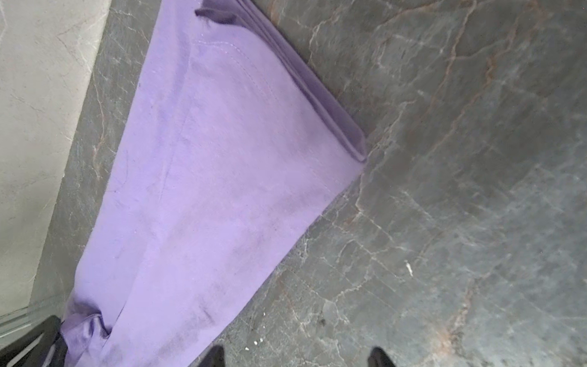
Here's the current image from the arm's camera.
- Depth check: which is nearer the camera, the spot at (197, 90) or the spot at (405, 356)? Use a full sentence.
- Weighing the spot at (197, 90) against the spot at (405, 356) for camera distance, the nearer is the spot at (405, 356).
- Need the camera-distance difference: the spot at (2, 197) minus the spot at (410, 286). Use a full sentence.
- Depth-wise, the spot at (2, 197) exceeds the spot at (410, 286) by 25.7 cm.
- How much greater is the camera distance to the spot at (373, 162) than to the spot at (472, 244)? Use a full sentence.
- Seen from the camera, the spot at (373, 162) lies further off than the spot at (472, 244) by about 2.1 cm.
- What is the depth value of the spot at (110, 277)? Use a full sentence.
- From the viewpoint of this photo, the spot at (110, 277) is 33.8 cm away.
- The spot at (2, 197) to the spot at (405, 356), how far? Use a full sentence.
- The actual distance between the spot at (2, 197) and the spot at (405, 356) is close to 52.9 cm.
